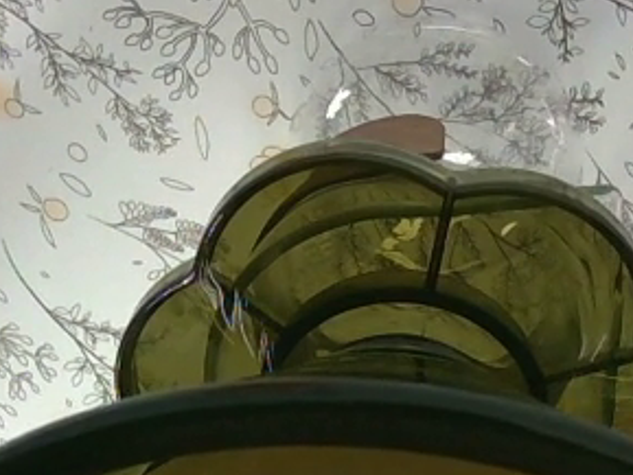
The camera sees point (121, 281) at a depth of 30.5 centimetres.
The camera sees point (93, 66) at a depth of 27.7 centimetres.
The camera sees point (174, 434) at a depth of 8.2 centimetres.
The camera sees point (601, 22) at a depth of 24.6 centimetres.
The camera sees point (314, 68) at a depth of 26.6 centimetres.
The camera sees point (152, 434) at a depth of 8.2 centimetres.
